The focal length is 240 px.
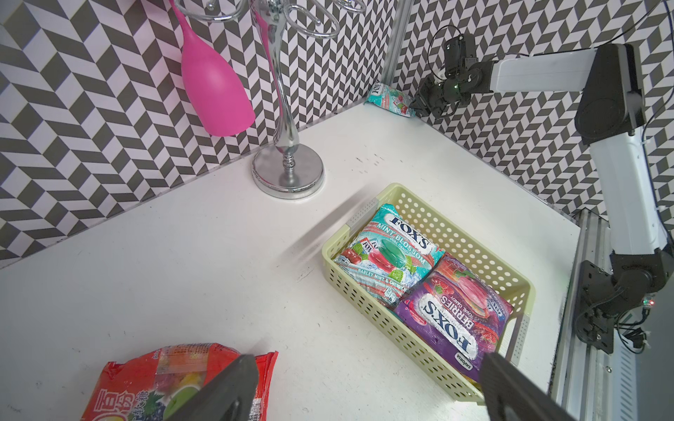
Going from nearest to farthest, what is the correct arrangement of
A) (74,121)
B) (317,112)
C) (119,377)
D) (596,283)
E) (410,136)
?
(119,377) → (74,121) → (596,283) → (317,112) → (410,136)

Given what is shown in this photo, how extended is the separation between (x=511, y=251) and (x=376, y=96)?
533mm

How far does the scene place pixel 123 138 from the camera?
34.7 cm

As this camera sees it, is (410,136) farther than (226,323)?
Yes

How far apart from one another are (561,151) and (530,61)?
0.962ft

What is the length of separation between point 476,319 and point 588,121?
0.359 m

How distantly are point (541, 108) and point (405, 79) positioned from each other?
37.9cm

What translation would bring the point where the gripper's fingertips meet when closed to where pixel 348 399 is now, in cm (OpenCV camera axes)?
(-1.0, 16.9, 22.1)

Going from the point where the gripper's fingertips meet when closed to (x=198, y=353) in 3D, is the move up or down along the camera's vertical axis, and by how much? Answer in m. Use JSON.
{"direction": "down", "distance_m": 0.086}

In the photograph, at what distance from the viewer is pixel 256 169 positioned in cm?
47.5

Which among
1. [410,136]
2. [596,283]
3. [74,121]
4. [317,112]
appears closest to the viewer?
[74,121]

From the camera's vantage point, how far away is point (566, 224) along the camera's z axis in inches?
23.98

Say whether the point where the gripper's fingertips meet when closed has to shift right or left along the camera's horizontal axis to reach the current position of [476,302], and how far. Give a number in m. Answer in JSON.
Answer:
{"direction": "right", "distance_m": 0.178}

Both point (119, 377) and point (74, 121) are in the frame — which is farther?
point (74, 121)

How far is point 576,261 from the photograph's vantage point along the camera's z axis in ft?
1.775

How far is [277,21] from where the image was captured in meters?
0.297

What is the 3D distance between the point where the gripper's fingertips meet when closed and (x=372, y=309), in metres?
0.255

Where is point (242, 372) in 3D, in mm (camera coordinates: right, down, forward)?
(-41, 50, 85)

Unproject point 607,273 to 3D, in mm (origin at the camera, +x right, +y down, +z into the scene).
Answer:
(573, 102, 537)

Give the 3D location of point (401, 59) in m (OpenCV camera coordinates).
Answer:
(0.143, -0.478, 0.728)

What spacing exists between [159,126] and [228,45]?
6.45 inches

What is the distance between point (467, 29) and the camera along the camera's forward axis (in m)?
0.605

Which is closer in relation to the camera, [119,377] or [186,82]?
[119,377]

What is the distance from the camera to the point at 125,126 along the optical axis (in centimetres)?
34.3

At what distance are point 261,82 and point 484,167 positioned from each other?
1.963 feet

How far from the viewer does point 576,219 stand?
0.666m

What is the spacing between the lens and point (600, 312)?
454 mm
